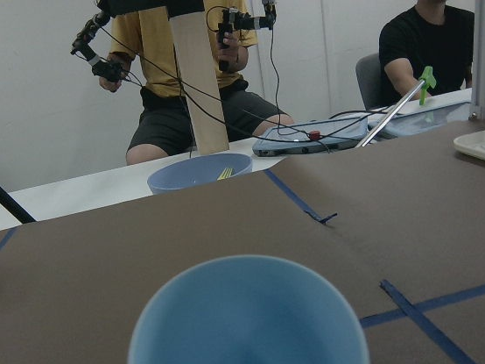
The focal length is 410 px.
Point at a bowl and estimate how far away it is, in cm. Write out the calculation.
Location: (199, 170)
Edges: (147, 182), (251, 159)
Size in the image = √((251 − 147)² + (182 − 159)²) = 107 px
Real size ≈ 19.9 cm
Distance = focal length × real size ÷ size in the image = 410 × 19.9 ÷ 107 = 76.3 cm
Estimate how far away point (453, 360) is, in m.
0.246
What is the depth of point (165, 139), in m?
1.414
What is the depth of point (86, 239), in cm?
52.9
